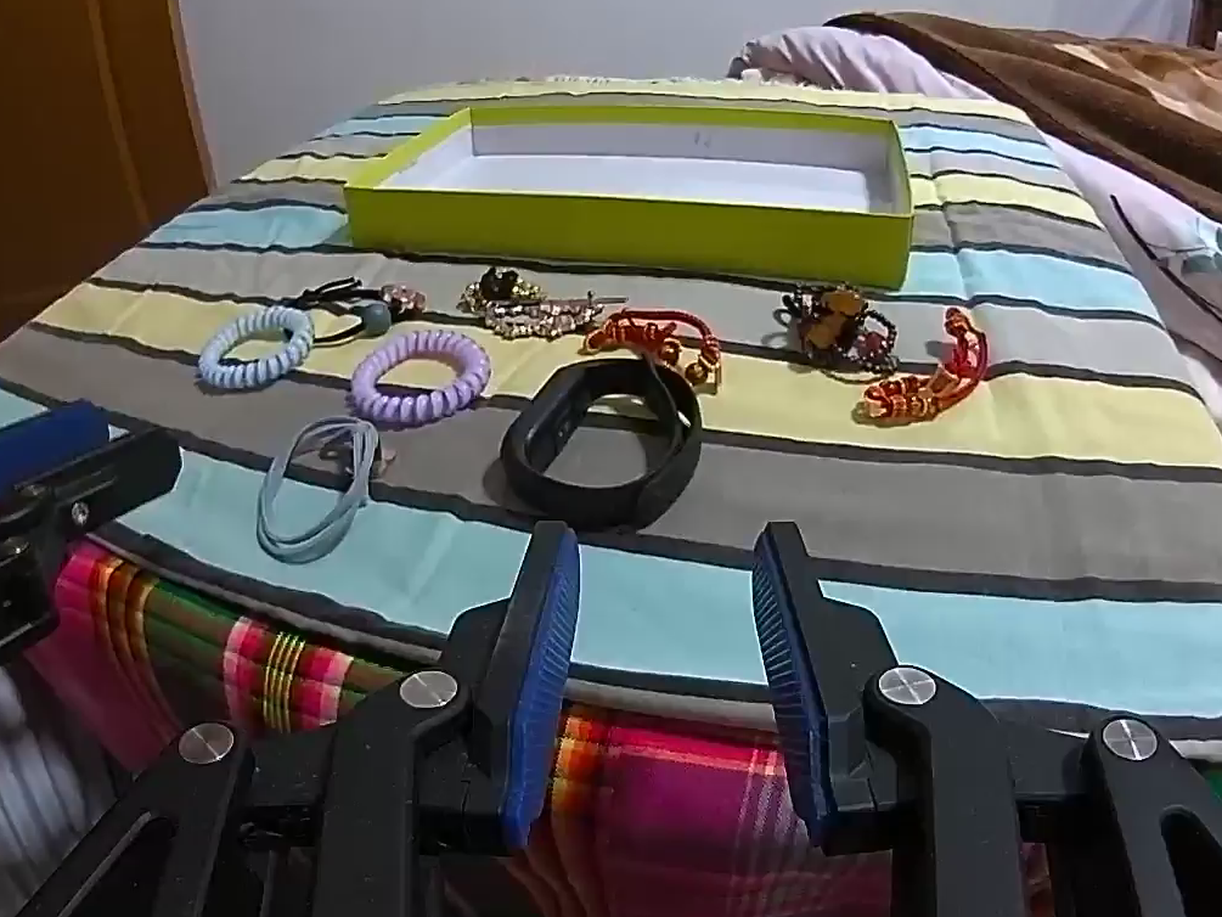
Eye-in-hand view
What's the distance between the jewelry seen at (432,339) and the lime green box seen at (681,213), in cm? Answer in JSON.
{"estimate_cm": 12}
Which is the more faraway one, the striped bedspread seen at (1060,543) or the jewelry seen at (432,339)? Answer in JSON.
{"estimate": "jewelry"}
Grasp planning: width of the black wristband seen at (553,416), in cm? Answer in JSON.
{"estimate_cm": 6}
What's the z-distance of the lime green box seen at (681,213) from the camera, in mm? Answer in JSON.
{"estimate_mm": 318}
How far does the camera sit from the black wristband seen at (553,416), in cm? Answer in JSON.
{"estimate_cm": 23}
